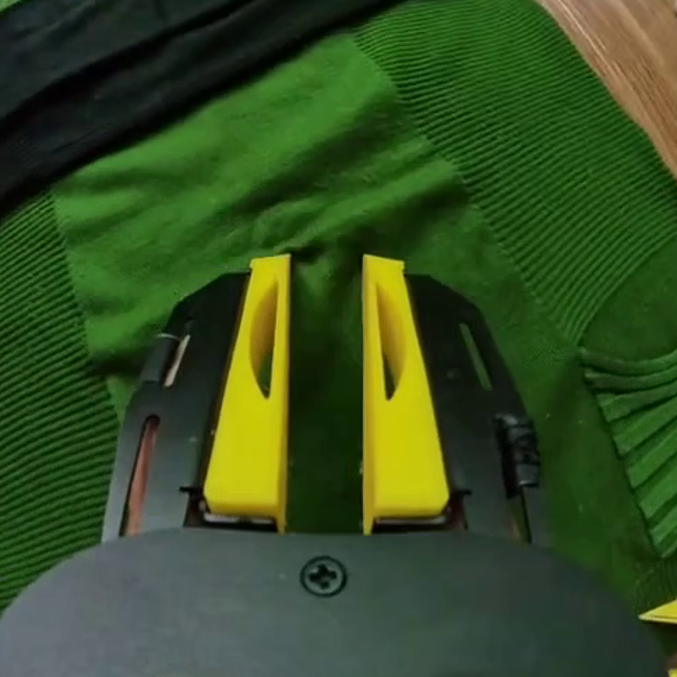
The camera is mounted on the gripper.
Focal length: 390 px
Q1. At what distance from the camera does the spot at pixel (105, 147) appear? No need to be exact.
A1. Around 18 cm

Q2. Please give distance of the spot at pixel (77, 525) from the spot at pixel (540, 239). No need to be exact.
A2. Around 29 cm

Q3. Please report the distance between the lens and the spot at pixel (540, 239). No need to be exact.
A3. Around 19 cm

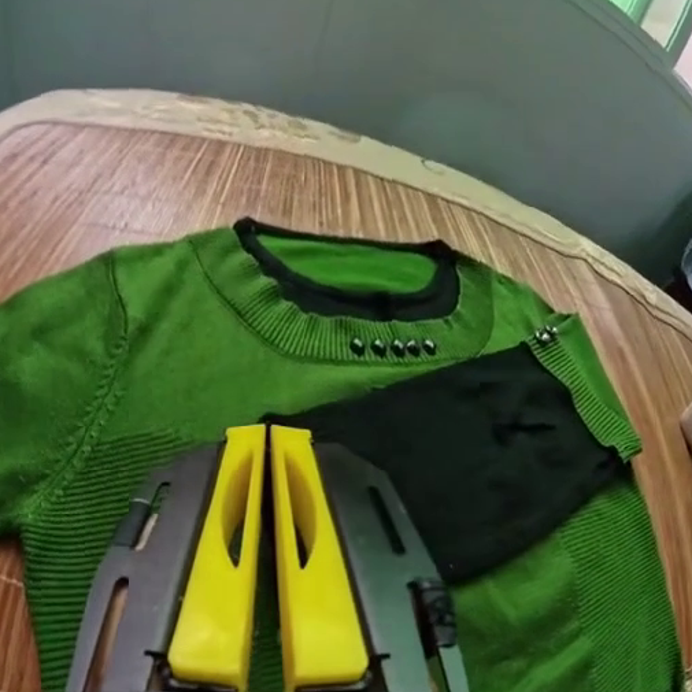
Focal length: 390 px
Q4. At what distance from the camera does the spot at pixel (259, 377) appear? No need to be exact.
A4. Around 27 cm

Q5. Please give distance of the spot at pixel (533, 230) from the spot at pixel (558, 309). No need to be exact.
A5. Around 23 cm

Q6. Please report the distance between the lens and the spot at pixel (55, 378). No need to be exact.
A6. Around 21 cm

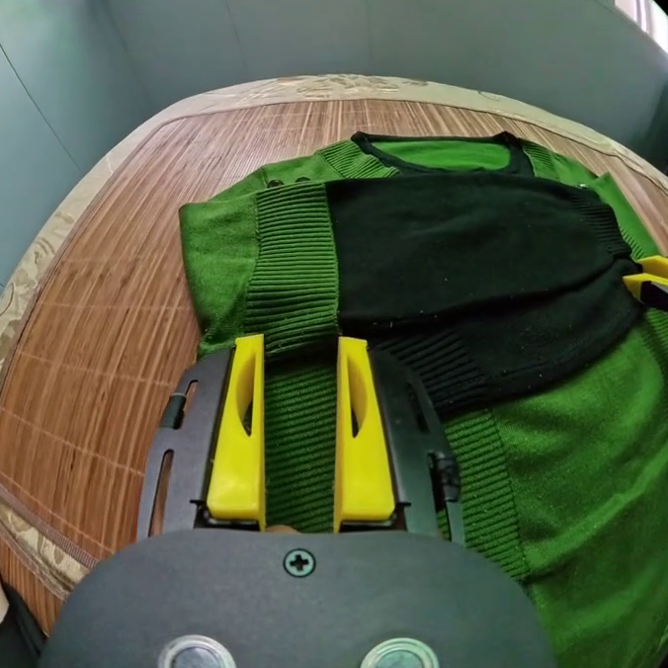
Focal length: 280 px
Q7. At what distance from the camera does the spot at pixel (118, 379) appear? No need to be exact.
A7. Around 16 cm

Q8. Please give distance of the spot at pixel (173, 170) from the spot at pixel (118, 379). No need to be exact.
A8. Around 28 cm

Q9. Please report the distance between the lens and the spot at pixel (212, 556). No need to be exact.
A9. Around 4 cm

